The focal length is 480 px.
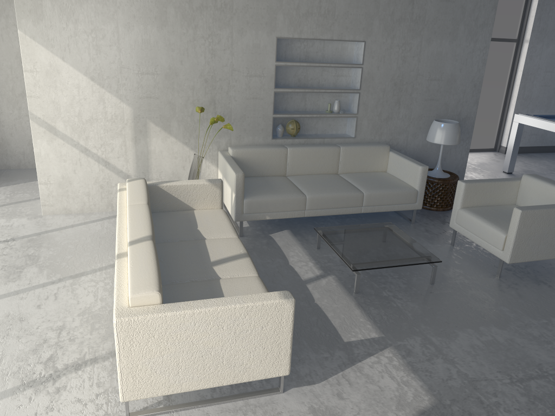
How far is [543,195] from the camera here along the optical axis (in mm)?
4014

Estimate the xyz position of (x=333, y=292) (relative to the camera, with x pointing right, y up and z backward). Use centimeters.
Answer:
(40, -61, -344)

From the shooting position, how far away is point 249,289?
2.69 m

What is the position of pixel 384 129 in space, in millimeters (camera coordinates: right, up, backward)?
(1158, 858, -5227)

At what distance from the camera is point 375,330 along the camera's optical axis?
9.94 feet

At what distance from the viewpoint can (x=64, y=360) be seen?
2625 mm

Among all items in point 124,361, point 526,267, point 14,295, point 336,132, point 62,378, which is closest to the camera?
point 124,361

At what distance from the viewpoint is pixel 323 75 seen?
16.5 ft

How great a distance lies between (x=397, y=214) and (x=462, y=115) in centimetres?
147

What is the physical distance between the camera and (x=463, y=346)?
2914 mm

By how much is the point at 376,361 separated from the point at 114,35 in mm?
3387

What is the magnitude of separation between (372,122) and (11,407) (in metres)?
4.11

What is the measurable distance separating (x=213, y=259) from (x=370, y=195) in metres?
1.99

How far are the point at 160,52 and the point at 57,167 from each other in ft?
4.63

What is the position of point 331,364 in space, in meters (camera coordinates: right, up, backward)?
(0.30, -0.88, -2.70)

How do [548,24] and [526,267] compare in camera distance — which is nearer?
[526,267]

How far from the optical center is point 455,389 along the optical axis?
8.39 ft

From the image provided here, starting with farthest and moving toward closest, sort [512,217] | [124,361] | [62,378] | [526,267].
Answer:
[526,267]
[512,217]
[62,378]
[124,361]

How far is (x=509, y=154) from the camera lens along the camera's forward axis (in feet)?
21.8

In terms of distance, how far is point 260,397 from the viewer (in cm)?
243

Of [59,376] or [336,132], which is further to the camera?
[336,132]

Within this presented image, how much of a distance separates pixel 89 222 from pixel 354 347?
9.10ft

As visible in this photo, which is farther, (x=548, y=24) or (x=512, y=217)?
(x=548, y=24)
